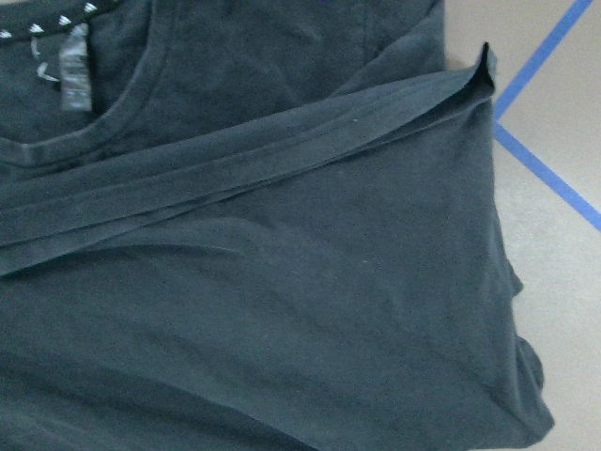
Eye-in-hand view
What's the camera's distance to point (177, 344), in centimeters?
It's about 29.3 cm away.

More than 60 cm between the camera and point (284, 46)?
no

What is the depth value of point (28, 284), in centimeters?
Looks like 28.6 cm.

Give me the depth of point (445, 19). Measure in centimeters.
Point (445, 19) sits about 30.5 cm away.

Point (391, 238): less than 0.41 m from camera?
yes

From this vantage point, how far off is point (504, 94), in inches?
It's roughly 12.3 in from the lens.

